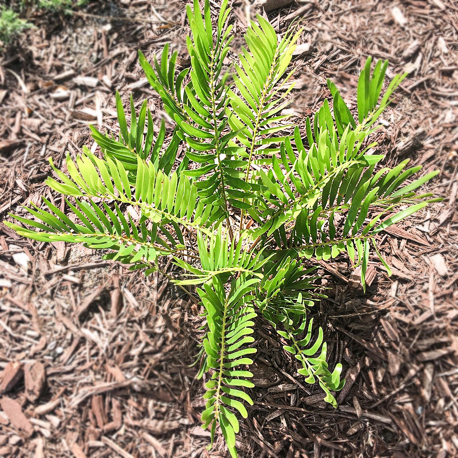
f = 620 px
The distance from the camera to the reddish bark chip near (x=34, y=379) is 830 millimeters.
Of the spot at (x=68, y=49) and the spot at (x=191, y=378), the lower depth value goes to the spot at (x=191, y=378).
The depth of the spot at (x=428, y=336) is 758 millimeters.
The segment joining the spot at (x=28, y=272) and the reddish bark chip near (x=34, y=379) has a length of 147 millimeters.
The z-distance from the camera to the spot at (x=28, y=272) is 864 millimeters.
